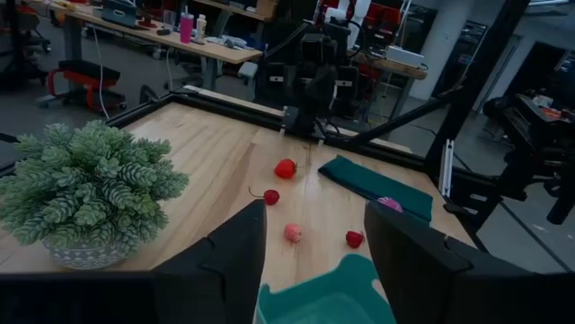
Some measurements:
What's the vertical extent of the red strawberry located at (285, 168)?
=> Approximately 0.024 meters
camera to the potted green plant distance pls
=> Approximately 0.246 meters
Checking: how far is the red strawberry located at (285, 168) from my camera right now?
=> Approximately 0.570 meters
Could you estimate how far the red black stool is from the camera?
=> Approximately 2.477 meters
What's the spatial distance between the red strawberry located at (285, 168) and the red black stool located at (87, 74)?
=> Approximately 2.692 meters
